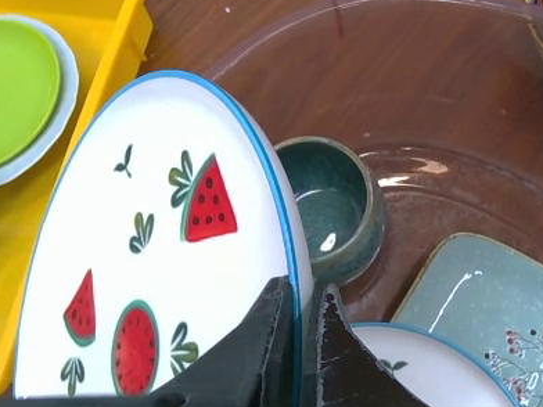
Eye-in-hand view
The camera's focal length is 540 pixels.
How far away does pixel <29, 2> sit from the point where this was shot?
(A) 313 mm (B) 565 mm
(B)

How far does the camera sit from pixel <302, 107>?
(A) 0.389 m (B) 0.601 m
(A)

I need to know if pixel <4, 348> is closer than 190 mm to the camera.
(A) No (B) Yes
(A)

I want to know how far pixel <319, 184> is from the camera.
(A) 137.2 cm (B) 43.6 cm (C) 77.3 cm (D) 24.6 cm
(B)

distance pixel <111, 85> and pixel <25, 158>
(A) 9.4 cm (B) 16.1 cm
(A)

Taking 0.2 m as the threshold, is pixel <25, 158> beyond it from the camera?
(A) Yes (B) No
(A)

